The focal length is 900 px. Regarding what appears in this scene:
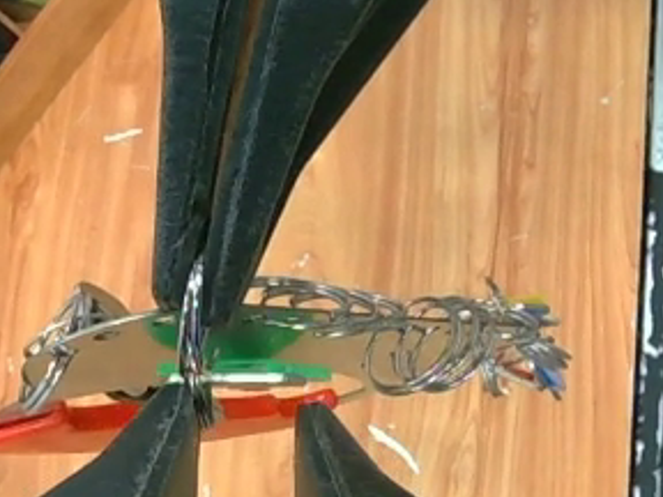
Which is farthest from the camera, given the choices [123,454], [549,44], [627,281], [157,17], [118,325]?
[157,17]

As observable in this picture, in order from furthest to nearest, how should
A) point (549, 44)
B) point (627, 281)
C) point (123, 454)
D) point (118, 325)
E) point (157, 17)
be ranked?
point (157, 17), point (549, 44), point (627, 281), point (118, 325), point (123, 454)

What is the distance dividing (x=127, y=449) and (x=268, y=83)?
0.05m

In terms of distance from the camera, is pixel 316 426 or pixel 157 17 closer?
pixel 316 426

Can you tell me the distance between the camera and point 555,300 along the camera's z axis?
0.45 metres

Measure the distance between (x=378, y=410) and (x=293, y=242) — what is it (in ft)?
0.34

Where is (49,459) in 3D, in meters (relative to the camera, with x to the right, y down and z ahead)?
(-0.166, 0.124, 0.510)

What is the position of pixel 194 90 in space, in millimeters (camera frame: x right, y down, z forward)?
(-17, -20, 112)

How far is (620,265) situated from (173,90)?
1.216 feet

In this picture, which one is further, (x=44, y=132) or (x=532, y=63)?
(x=44, y=132)

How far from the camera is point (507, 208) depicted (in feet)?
1.54

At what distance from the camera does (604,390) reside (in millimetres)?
435

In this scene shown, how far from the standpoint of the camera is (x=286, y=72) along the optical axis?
0.359 feet

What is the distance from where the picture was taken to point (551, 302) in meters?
0.45

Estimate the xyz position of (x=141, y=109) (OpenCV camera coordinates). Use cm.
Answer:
(-11.6, -8.5, 54.5)

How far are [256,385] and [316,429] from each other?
2.4 centimetres

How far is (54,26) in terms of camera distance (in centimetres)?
53.1

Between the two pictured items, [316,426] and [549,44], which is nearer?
[316,426]

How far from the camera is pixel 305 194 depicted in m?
0.50

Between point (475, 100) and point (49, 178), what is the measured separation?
26.3 cm

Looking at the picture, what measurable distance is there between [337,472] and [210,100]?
0.05 metres

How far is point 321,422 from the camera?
0.12 metres

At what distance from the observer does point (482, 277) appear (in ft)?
1.52
